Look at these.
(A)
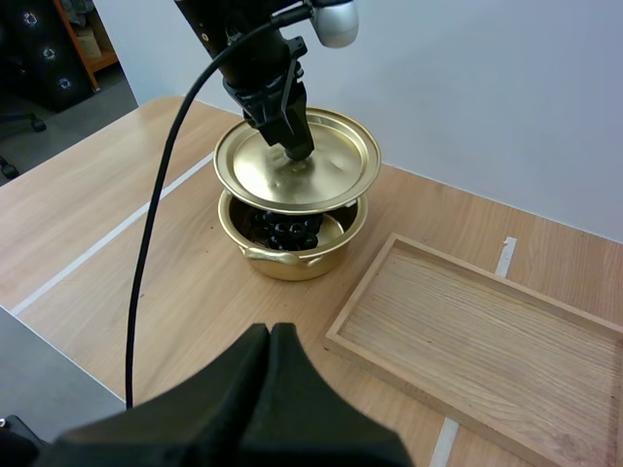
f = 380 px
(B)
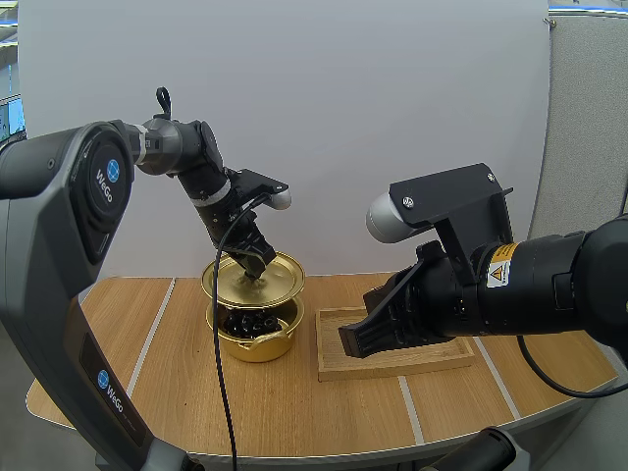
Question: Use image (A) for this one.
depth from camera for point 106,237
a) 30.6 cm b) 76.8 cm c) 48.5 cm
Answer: c

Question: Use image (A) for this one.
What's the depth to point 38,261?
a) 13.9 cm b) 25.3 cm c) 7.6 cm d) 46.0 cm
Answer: d

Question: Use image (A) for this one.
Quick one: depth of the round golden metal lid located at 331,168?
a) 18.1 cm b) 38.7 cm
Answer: b

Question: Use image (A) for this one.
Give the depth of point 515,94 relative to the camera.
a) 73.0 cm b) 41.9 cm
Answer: b

